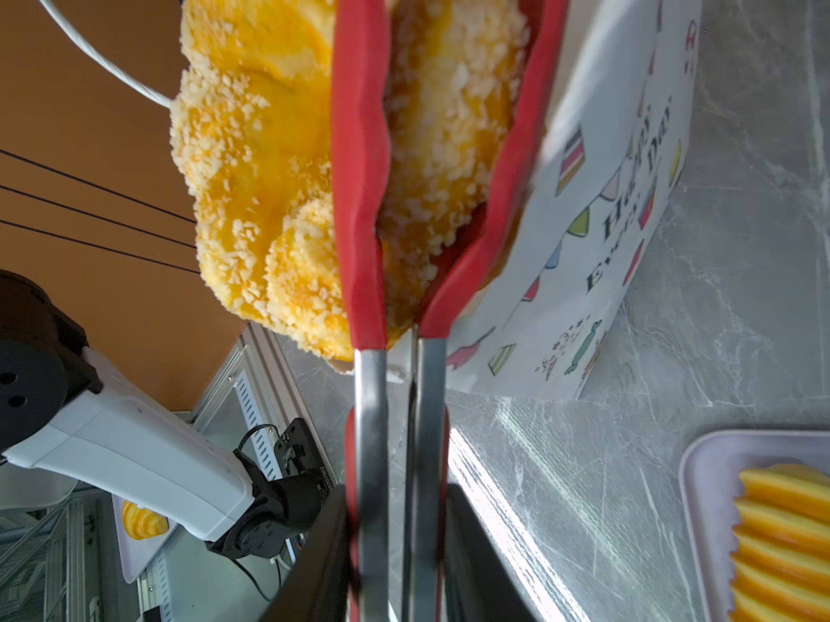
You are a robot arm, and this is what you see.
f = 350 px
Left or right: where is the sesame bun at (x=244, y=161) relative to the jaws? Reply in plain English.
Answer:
Relative to the gripper, the sesame bun at (x=244, y=161) is on the left.
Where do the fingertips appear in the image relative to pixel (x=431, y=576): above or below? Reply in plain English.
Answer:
The fingertips appear above pixel (x=431, y=576) in the image.
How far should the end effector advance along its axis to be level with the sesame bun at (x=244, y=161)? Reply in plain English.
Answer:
Measured along the approach axis, the fingertips are short of the sesame bun at (x=244, y=161) by 3.8 cm.
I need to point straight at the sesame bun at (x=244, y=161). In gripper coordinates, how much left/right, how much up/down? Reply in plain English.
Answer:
To center the sesame bun at (x=244, y=161) on the tool axis, the gripper moves 4.3 cm left and 7.8 cm up.
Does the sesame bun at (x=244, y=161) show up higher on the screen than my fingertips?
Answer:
Yes.
